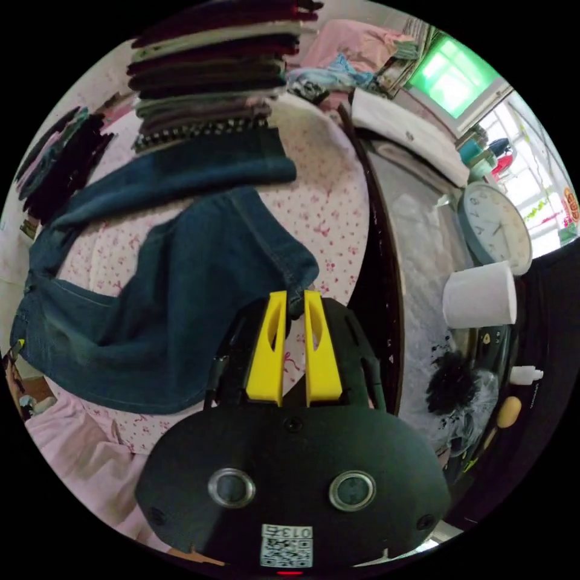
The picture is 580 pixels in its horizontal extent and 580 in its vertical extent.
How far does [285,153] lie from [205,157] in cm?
15.1

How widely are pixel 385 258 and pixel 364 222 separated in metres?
0.071

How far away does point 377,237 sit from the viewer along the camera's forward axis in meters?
0.269

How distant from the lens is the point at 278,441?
40 mm

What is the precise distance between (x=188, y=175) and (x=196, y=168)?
1.18 inches

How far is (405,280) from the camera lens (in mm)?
223

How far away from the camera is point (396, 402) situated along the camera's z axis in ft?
0.652

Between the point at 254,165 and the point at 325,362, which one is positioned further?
the point at 254,165

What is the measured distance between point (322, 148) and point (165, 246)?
35.4 cm

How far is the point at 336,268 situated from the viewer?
237 mm

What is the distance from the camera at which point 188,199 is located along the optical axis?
21.5 cm

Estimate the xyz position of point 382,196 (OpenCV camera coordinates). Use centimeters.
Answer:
(16.6, -17.6, 24.6)

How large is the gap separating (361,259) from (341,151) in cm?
26.7

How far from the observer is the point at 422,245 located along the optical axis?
0.791 ft

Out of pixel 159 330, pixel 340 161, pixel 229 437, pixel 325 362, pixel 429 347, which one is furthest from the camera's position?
pixel 340 161

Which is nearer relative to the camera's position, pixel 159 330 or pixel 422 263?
pixel 159 330

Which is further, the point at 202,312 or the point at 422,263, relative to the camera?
the point at 422,263

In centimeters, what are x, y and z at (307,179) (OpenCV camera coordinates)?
(3.1, -20.0, 25.5)

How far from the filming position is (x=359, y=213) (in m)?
0.261

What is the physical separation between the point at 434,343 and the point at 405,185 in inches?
12.48

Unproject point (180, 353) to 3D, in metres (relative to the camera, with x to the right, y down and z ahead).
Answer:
(-0.129, 0.070, 0.170)

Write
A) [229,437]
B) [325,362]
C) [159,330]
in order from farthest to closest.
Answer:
[159,330], [325,362], [229,437]

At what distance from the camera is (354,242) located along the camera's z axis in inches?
9.82
